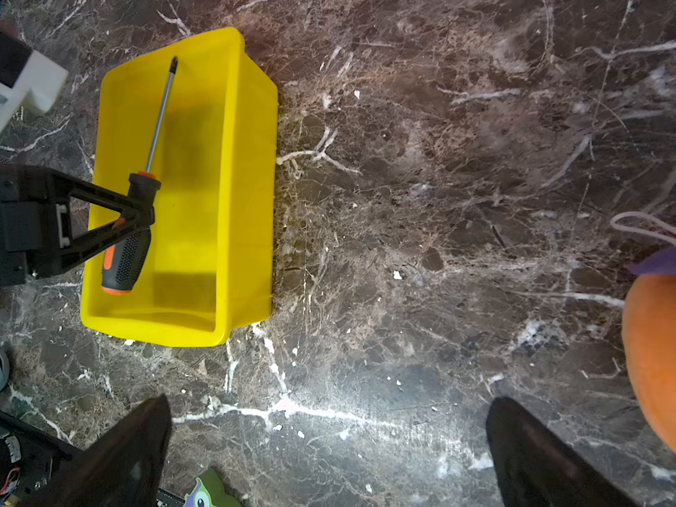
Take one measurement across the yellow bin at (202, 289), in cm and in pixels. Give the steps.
Actual span ≈ 24.2 cm
Edge pixels: (174, 346), (185, 39)
Apparent span = sqrt((185 - 174)^2 + (346 - 39)^2) = 307 px
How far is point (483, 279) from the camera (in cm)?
22.9
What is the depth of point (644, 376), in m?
0.148
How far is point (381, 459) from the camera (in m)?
0.247
